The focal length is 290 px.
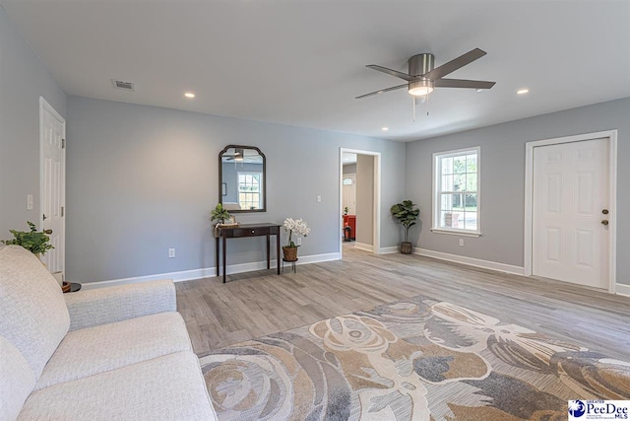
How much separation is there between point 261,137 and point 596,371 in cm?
448

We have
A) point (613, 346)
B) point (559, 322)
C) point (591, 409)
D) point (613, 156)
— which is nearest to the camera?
point (591, 409)

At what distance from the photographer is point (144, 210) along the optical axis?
3.85m

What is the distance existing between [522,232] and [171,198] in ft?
17.3

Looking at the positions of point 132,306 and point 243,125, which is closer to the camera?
point 132,306

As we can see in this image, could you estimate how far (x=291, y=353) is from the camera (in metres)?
2.15

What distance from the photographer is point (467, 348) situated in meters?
2.22

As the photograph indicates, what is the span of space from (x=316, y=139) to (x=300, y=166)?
593 millimetres

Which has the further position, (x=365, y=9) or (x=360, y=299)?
(x=360, y=299)

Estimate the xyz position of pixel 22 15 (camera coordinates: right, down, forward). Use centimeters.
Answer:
(-199, -132, 195)

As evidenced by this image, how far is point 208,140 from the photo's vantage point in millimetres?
4238

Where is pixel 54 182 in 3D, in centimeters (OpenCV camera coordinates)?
(-276, -29, 305)

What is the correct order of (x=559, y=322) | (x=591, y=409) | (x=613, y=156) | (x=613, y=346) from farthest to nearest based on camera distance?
(x=613, y=156) → (x=559, y=322) → (x=613, y=346) → (x=591, y=409)

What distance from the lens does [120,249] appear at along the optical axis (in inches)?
146

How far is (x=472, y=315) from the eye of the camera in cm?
285

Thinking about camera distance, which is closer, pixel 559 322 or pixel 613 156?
pixel 559 322

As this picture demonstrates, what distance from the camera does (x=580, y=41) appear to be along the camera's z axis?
7.39ft

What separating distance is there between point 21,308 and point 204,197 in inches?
125

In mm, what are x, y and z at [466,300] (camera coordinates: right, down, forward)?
(1727, 1024, 3287)

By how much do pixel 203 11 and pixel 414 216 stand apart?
5236mm

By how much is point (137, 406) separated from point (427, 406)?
57.4 inches

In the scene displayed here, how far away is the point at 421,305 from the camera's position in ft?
10.2

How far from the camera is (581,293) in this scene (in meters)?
3.58
